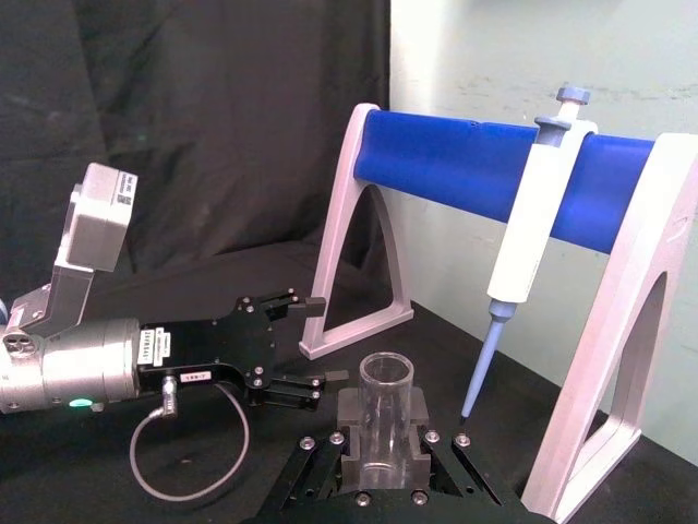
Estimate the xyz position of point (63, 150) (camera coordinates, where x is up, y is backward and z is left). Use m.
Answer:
(0.153, -0.577, 0.385)

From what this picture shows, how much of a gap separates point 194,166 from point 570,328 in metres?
0.701

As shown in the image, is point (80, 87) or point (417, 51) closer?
point (80, 87)

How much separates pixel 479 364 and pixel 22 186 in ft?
2.009

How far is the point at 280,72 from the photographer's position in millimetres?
699

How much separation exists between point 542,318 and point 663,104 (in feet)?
1.314

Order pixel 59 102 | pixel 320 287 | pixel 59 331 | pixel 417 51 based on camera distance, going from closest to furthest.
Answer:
1. pixel 59 331
2. pixel 320 287
3. pixel 59 102
4. pixel 417 51

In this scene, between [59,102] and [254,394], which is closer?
[254,394]

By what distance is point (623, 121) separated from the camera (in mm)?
606

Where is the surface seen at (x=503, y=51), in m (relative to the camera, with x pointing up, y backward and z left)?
(0.358, -0.723, -0.263)

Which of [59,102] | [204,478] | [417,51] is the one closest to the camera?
[204,478]

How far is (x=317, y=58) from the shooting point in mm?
725

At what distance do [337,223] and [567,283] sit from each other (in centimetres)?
49.8

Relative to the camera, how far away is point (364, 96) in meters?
0.801

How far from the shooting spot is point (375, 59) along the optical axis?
779 mm

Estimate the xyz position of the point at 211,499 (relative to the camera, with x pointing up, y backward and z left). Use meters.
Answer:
(-0.184, -0.332, 0.107)

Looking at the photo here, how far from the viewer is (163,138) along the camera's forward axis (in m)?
0.639

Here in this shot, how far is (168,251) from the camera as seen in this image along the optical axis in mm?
709

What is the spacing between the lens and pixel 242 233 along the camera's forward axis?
2.519 feet

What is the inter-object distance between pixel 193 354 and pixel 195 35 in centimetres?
50.9

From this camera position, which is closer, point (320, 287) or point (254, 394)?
point (254, 394)

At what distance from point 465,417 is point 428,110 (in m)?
0.715

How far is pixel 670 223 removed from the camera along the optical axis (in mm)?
239
